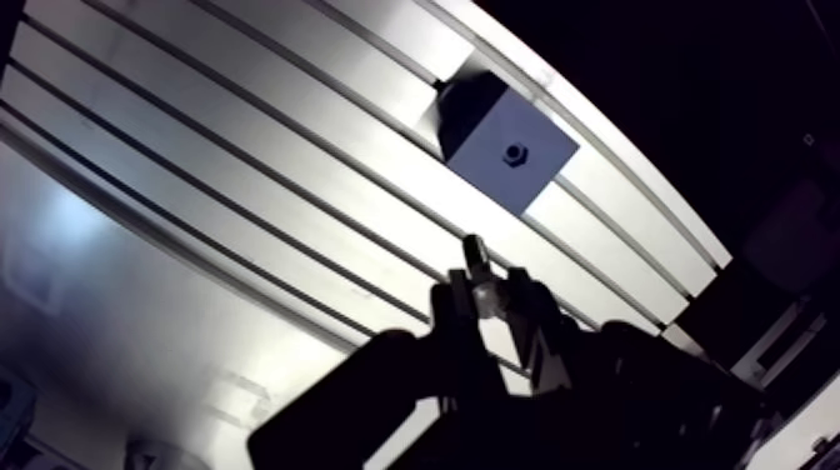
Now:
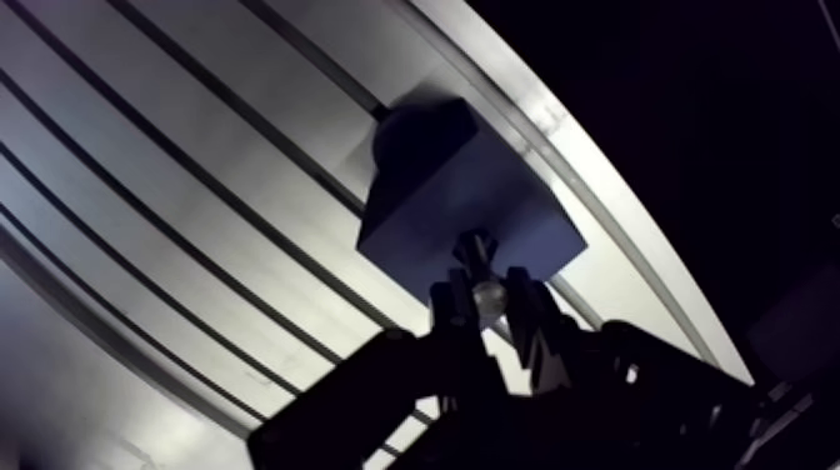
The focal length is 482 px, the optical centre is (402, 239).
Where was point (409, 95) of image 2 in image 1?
[457, 72]
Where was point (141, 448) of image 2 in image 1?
[258, 382]
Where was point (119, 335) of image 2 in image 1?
[242, 279]
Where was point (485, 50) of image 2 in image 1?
[500, 39]
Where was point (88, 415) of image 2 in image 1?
[207, 361]
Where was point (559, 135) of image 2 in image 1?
[553, 88]
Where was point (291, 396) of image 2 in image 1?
[385, 304]
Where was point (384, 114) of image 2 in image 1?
[442, 86]
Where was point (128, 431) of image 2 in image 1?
[247, 369]
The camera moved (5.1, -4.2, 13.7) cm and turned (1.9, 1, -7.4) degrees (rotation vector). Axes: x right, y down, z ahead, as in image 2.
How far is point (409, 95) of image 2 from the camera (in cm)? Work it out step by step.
Same point in image 1: (457, 72)
Lens distortion: too large to triangulate
Depth ≈ 24.6 cm
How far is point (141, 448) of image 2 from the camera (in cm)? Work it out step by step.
Same point in image 1: (258, 382)
Lens distortion: too large to triangulate
Depth ≈ 38.4 cm
